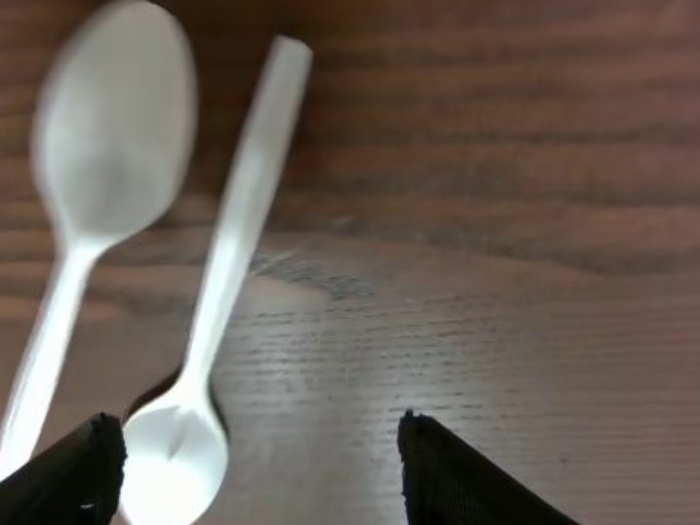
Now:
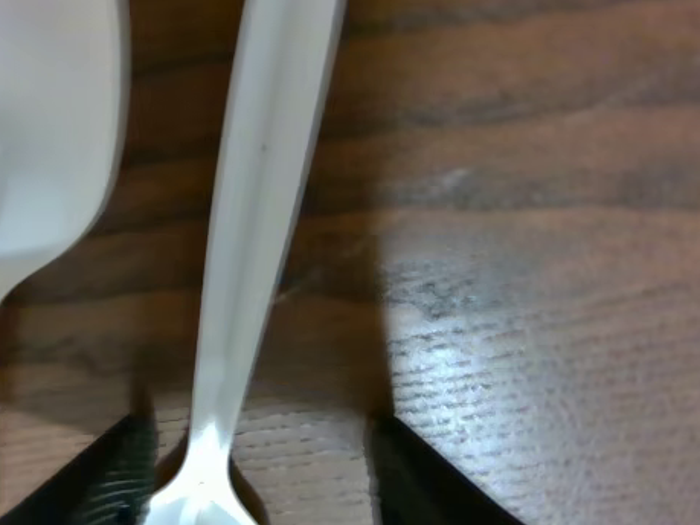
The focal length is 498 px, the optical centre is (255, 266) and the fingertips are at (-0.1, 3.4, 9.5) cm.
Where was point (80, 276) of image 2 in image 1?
[134, 252]
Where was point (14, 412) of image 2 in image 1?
[82, 332]
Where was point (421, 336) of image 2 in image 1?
[328, 310]
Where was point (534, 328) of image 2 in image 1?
[393, 313]
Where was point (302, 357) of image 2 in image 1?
[256, 316]
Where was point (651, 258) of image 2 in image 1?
[457, 278]
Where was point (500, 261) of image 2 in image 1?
[375, 270]
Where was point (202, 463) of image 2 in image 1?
[190, 381]
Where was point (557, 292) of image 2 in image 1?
[406, 292]
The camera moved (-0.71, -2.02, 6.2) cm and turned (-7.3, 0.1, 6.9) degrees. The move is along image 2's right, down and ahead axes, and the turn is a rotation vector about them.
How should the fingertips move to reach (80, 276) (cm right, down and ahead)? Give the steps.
Match in image 1: (134, 252)
Lens distortion: small
Without the rotation = (134, 252) rotated by (7.3, -0.1, -6.9) degrees = (127, 203)
Disparity in y = 203 - 276 = -73 px
Pixels from centre = 203 - 266 = -63 px
Depth = (focal length * move down - pixels from centre * move ahead) / disparity = (498 * (-2.02) - (-63) * 6.2) / (-73) = (-1005.96 - (-390.6)) / (-73) = -615.36 / (-73) = 8.4 cm
Right of the camera = (x - centre x) * depth / focal length = (80 - 255) * 8.4 / 498 = -3.0 cm
Down from the camera = (y - centre y) * depth / focal length = (276 - 266) * 8.4 / 498 = 0.2 cm
Offset = (right, down, depth) - fingertips = (-3.0, 0.2, 8.4) - (-0.1, 3.4, 9.5) = (-2.9, -3.2, -1.1) cm
Would the fingertips close on that exact spot? no
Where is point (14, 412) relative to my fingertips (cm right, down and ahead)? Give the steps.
Match in image 1: (82, 332)
Lens distortion: small
Without the rotation = (82, 332) rotated by (7.3, -0.1, -6.9) degrees = (88, 288)
Disparity in y = 288 - 412 = -124 px
Pixels from centre = 288 - 266 = 22 px
Depth = (focal length * move down - pixels from centre * move ahead) / disparity = (498 * (-2.02) - 22 * 6.2) / (-124) = (-1005.96 - 136.4) / (-124) = -1142.36 / (-124) = 9.2 cm
Right of the camera = (x - centre x) * depth / focal length = (14 - 255) * 9.2 / 498 = -4.5 cm
Down from the camera = (y - centre y) * depth / focal length = (412 - 266) * 9.2 / 498 = 2.7 cm
Offset = (right, down, depth) - fingertips = (-4.5, 2.7, 9.2) - (-0.1, 3.4, 9.5) = (-4.4, -0.7, -0.3) cm
Would the fingertips close on that exact spot? maybe
